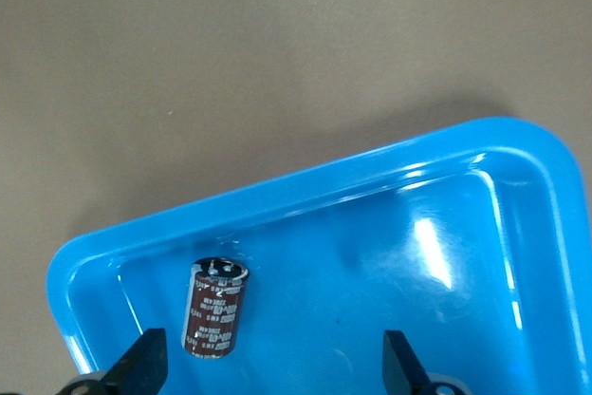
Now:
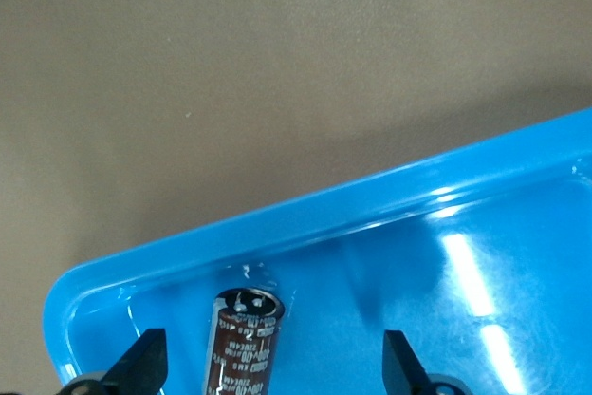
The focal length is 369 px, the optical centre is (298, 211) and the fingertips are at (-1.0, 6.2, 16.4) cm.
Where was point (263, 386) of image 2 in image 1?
[231, 335]
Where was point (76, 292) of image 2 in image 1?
[74, 261]
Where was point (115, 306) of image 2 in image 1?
[107, 272]
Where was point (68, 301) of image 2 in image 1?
[68, 267]
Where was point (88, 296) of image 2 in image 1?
[86, 263]
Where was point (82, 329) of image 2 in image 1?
[80, 291]
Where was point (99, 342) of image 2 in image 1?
[94, 301]
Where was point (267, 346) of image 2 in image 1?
[235, 302]
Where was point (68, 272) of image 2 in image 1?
[69, 243]
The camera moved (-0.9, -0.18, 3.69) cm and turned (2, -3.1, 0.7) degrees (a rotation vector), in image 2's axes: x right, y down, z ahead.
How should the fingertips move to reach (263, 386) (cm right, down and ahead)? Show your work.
Match in image 1: (231, 335)
Lens distortion: small
Without the rotation = (231, 335) rotated by (-2, 3.1, -0.7) degrees = (252, 349)
Shift in y = 349 - 386 = -37 px
Pixels from centre = 349 - 211 = 138 px
Depth = (focal length * move down - pixels from centre * move ahead) / shift = (369 * (-0.18) - 138 * 3.69) / (-37) = (-66.42 - 509.22) / (-37) = -575.64 / (-37) = 15.6 cm
Right of the camera = (x - centre x) * depth / focal length = (263 - 298) * 15.6 / 369 = -1.5 cm
Down from the camera = (y - centre y) * depth / focal length = (386 - 211) * 15.6 / 369 = 7.4 cm
From the fingertips = (right, down, depth) - fingertips = (-1.5, 7.4, 15.6) - (-1.0, 6.2, 16.4) = (-0.5, 1.2, -0.8) cm
Is that point where the fingertips would close? maybe
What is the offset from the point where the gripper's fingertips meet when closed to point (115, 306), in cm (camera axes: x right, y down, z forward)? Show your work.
Match in image 1: (107, 272)
Lens distortion: small
Without the rotation = (107, 272) rotated by (-2, 3.1, -0.7) degrees = (131, 286)
Shift in y = 286 - 306 = -20 px
Pixels from centre = 286 - 211 = 75 px
Depth = (focal length * move down - pixels from centre * move ahead) / shift = (369 * (-0.18) - 75 * 3.69) / (-20) = (-66.42 - 276.75) / (-20) = -343.17 / (-20) = 17.2 cm
Right of the camera = (x - centre x) * depth / focal length = (115 - 298) * 17.2 / 369 = -8.5 cm
Down from the camera = (y - centre y) * depth / focal length = (306 - 211) * 17.2 / 369 = 4.4 cm
From the fingertips = (right, down, depth) - fingertips = (-8.5, 4.4, 17.2) - (-1.0, 6.2, 16.4) = (-7.5, -1.8, 0.8) cm
Is that point where the fingertips would close? no
